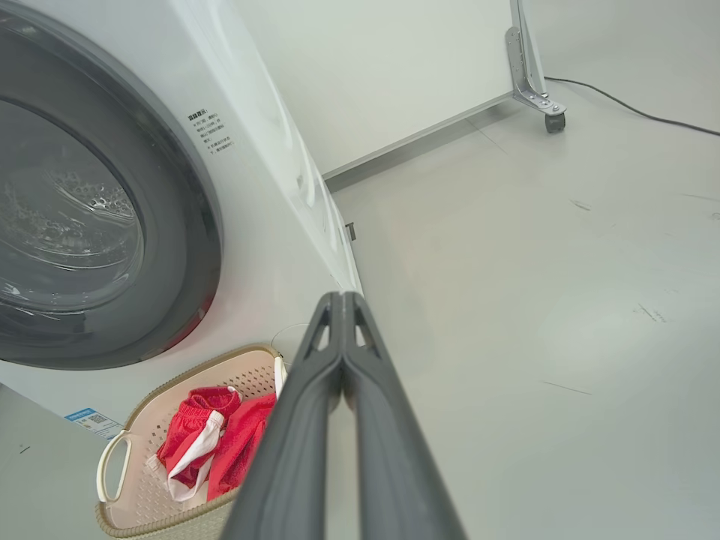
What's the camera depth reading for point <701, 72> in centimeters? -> 81.1
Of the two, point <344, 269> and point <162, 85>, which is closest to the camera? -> point <162, 85>
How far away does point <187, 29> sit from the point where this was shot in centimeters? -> 28.7
